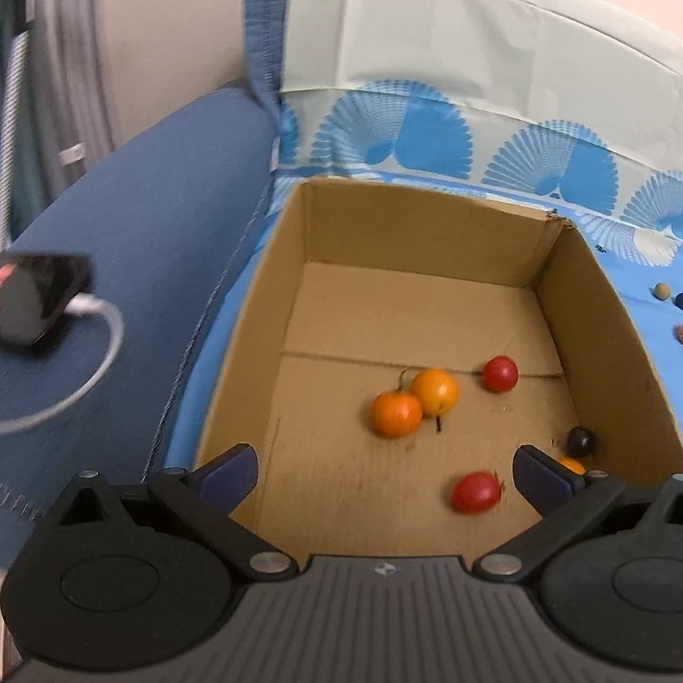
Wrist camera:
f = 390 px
> What would you say the width of the small orange fruit located at (396, 411) is?
1. 6 millimeters
2. 38 millimeters
3. 11 millimeters
4. 21 millimeters
2. 38 millimeters
> Given the red fruit located at (499, 373) and the small orange fruit located at (396, 411), return the one farther from the camera.
1. the red fruit
2. the small orange fruit
1. the red fruit
> How far from the red fruit located at (499, 373) is the small orange fruit located at (396, 411)?
1. 102 millimeters
2. 67 millimeters
1. 102 millimeters
> How far does the camera sit from the cardboard box?
1. 410 millimeters
2. 615 millimeters
1. 410 millimeters
